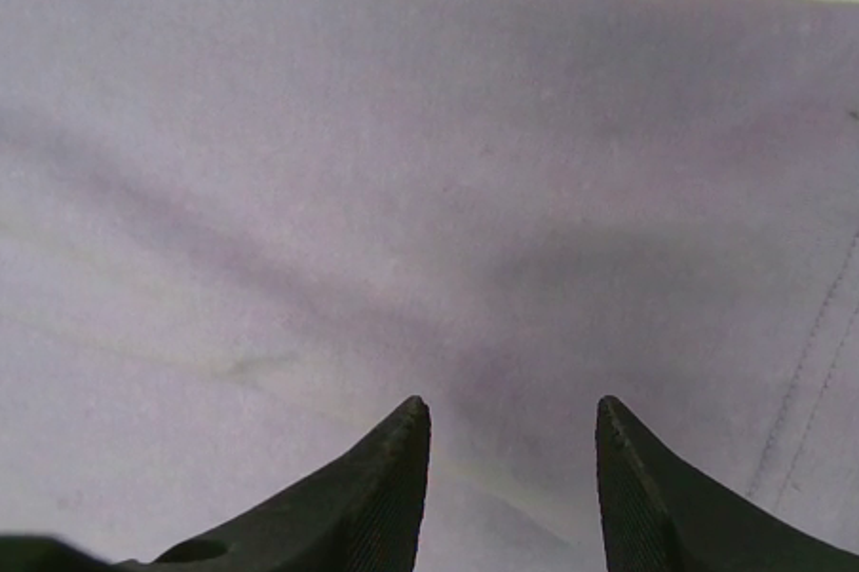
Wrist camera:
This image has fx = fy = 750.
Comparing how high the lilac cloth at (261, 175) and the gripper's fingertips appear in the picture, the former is higher.
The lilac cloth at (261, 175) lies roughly 3.6 inches from the fingertips.
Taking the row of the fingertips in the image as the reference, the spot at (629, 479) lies below it.
